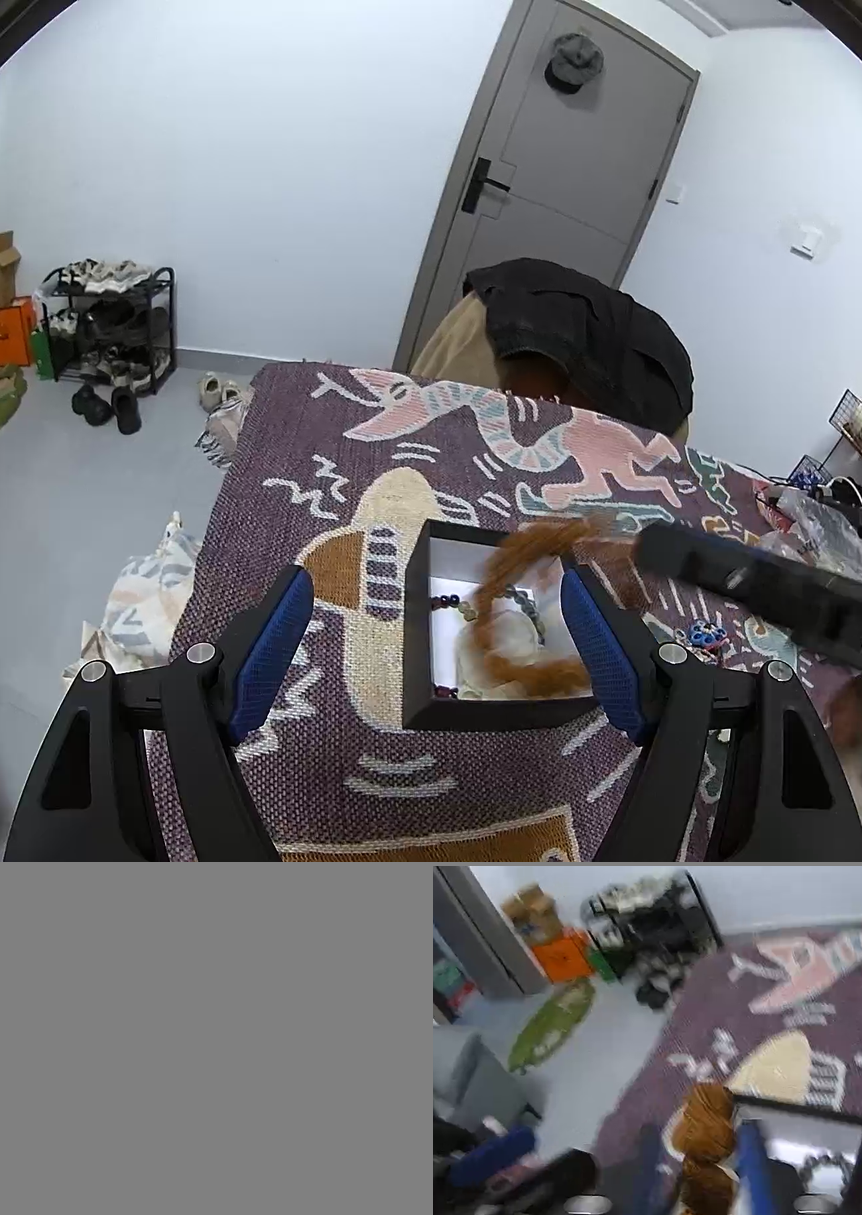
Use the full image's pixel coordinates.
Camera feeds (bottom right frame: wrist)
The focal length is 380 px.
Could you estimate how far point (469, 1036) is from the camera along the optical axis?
1.386 m

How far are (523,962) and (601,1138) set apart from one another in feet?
8.274

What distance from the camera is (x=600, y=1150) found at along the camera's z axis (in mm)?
339

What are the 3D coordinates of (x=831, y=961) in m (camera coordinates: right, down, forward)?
(0.195, -0.086, 0.370)

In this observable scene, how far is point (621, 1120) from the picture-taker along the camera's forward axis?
358 millimetres

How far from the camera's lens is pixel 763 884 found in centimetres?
160.2

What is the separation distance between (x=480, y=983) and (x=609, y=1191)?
128.08 inches

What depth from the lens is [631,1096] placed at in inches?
14.89

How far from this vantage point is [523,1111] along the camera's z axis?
1.613 meters

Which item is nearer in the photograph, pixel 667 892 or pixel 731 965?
pixel 731 965

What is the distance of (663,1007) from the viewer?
6.036ft

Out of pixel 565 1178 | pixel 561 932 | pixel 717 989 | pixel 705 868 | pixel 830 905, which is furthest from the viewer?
pixel 561 932

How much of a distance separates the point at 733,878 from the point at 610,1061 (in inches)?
40.53

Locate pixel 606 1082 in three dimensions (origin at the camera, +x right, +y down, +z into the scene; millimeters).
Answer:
(-182, 183, 1657)

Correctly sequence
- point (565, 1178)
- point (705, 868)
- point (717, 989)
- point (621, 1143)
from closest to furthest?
point (565, 1178), point (621, 1143), point (717, 989), point (705, 868)

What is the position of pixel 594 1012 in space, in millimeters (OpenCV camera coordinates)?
(-299, -156, 2145)

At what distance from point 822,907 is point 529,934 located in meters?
1.844

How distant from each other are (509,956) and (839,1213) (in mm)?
2822

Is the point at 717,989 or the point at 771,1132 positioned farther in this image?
the point at 717,989

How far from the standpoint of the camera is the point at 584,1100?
164.6cm

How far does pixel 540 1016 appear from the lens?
2479 millimetres

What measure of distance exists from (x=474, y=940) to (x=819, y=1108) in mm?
2797
